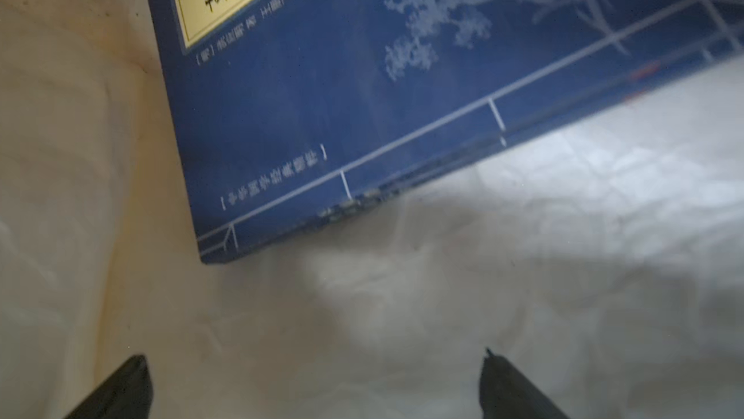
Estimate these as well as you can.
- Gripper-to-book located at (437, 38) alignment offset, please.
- right: 3.5 centimeters, then up: 6.8 centimeters
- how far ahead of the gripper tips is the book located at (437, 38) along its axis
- ~6.1 centimeters
